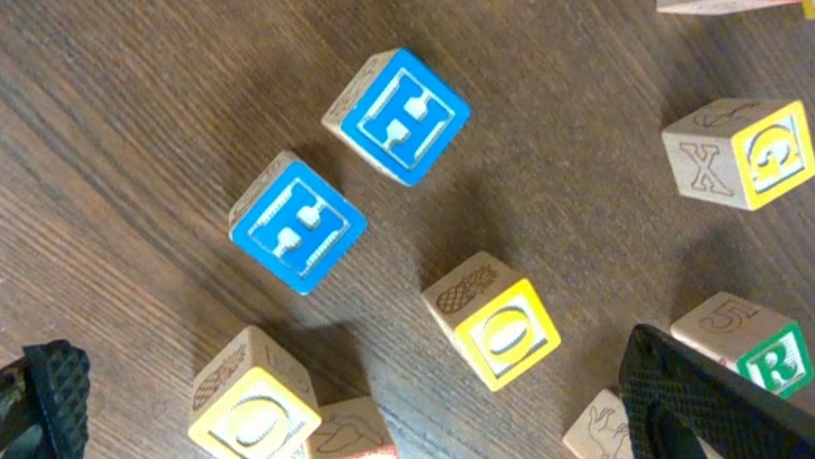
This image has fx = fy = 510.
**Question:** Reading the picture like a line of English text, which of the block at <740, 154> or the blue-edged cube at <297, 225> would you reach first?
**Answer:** the blue-edged cube

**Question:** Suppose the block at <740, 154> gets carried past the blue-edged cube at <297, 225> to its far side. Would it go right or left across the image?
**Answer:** left

